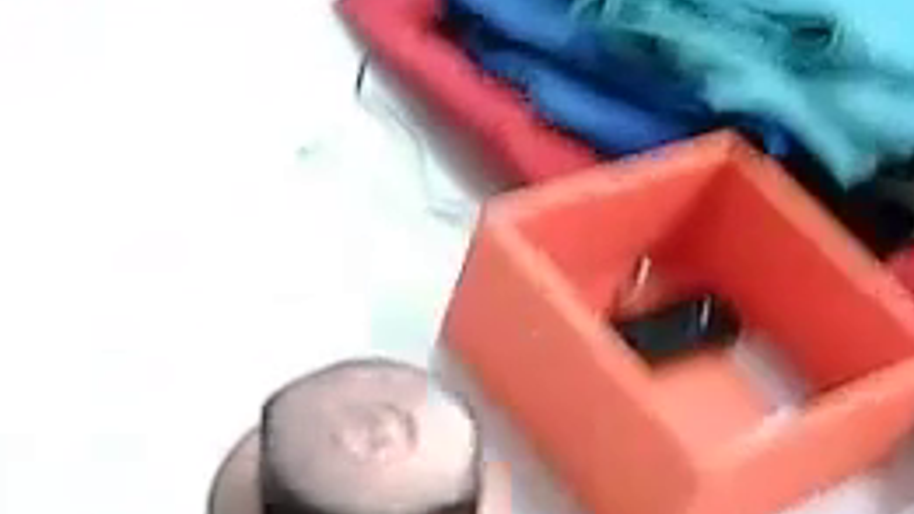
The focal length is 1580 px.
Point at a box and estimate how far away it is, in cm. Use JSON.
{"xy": [681, 452], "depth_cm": 38.7}
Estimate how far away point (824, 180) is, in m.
0.500
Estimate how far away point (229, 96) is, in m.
0.515
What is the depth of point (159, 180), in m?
0.480
